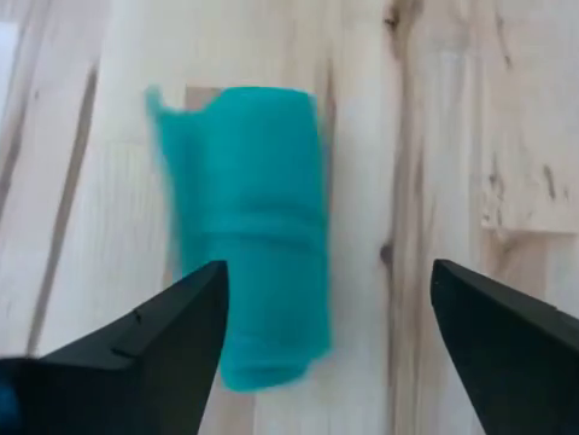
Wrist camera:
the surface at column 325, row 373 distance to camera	0.154 m.
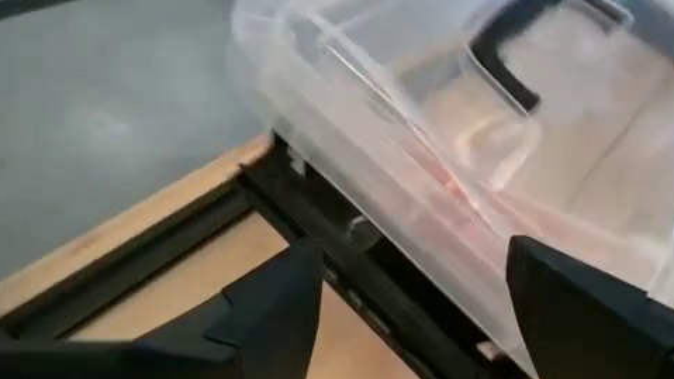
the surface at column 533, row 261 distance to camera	0.087 m.
